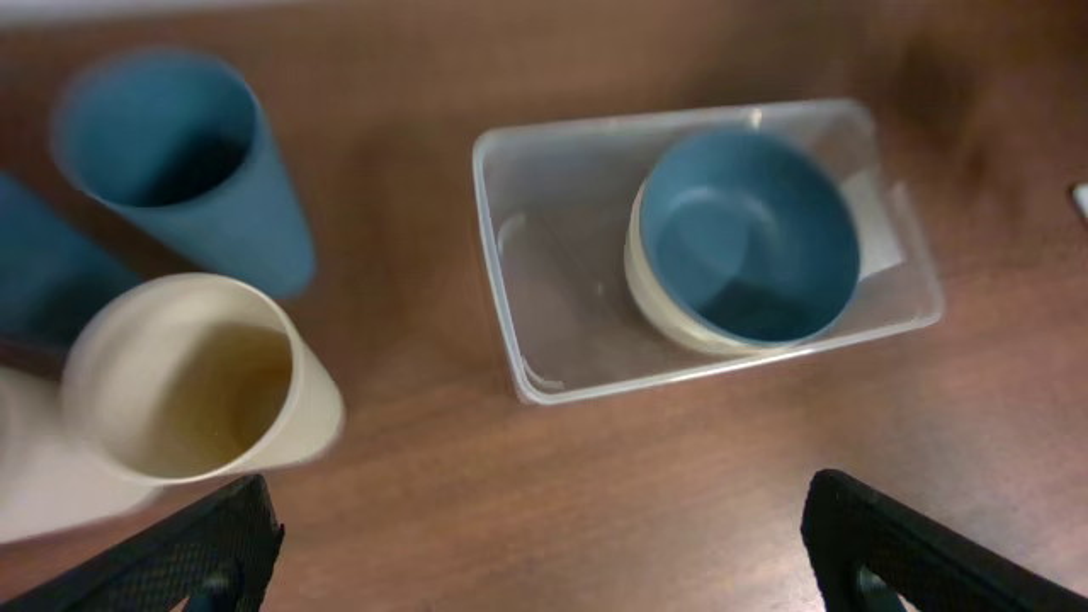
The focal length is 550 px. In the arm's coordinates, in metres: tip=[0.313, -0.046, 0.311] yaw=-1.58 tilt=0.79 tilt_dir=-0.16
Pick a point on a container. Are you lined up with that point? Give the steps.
Container: at (561, 170)
Going straight down, the gripper lands at: (475, 492)
Gap right in the picture: about 0.052 m
Gap up in the picture: about 0.233 m
Picture right, in the arm's axes = (cos(yaw), sin(yaw)) = (cos(-1.58), sin(-1.58)) = (-0.009, -1.000)
Picture up, in the arm's axes = (-sin(yaw), cos(yaw)) = (1.000, -0.009)
Move = gap right * picture right + gap up * picture up = 0.052 * (-0.009, -1.000) + 0.233 * (1.000, -0.009) = (0.233, -0.054) m
Goal = tip + move = (0.313, -0.046) + (0.233, -0.054) = (0.546, -0.100) m
Length of the move = sqrt(0.233^2 + (-0.054)^2) = 0.239 m
Lined up (within 0.02 m)? 0.239 >= 0.02, so no
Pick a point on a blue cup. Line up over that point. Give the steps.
Blue cup: at (164, 145)
Going straight down, the gripper lands at: (475, 492)
Gap right in the picture: about -0.186 m
Gap up in the picture: about 0.181 m
Picture right, in the arm's axes = (cos(yaw), sin(yaw)) = (cos(-1.58), sin(-1.58)) = (-0.009, -1.000)
Picture up, in the arm's axes = (-sin(yaw), cos(yaw)) = (1.000, -0.009)
Move = gap right * picture right + gap up * picture up = -0.186 * (-0.009, -1.000) + 0.181 * (1.000, -0.009) = (0.183, 0.184) m
Goal = tip + move = (0.313, -0.046) + (0.183, 0.184) = (0.496, 0.138) m
Length of the move = sqrt(0.183^2 + 0.184^2) = 0.260 m
Lined up already (within 0.02 m)? 0.260 >= 0.02, so no
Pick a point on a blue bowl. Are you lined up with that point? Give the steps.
Blue bowl: at (745, 226)
Going straight down, the gripper lands at: (475, 492)
Gap right in the picture: about 0.214 m
Gap up in the picture: about 0.214 m
Picture right, in the arm's axes = (cos(yaw), sin(yaw)) = (cos(-1.58), sin(-1.58)) = (-0.009, -1.000)
Picture up, in the arm's axes = (-sin(yaw), cos(yaw)) = (1.000, -0.009)
Move = gap right * picture right + gap up * picture up = 0.214 * (-0.009, -1.000) + 0.214 * (1.000, -0.009) = (0.212, -0.216) m
Goal = tip + move = (0.313, -0.046) + (0.212, -0.216) = (0.525, -0.262) m
Length of the move = sqrt(0.212^2 + (-0.216)^2) = 0.303 m
Lined up (within 0.02 m)? 0.303 >= 0.02, so no
